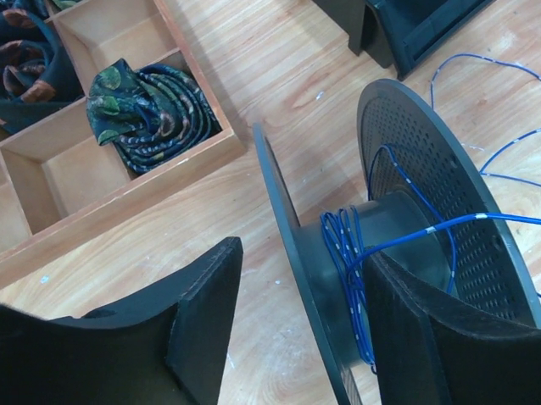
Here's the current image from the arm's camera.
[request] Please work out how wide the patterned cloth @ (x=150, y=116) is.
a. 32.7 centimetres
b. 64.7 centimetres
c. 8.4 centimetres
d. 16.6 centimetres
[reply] c.
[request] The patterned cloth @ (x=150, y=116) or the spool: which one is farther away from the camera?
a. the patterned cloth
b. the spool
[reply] a.
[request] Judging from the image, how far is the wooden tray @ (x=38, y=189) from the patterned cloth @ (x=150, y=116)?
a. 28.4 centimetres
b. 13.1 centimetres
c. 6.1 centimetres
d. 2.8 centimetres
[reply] b.
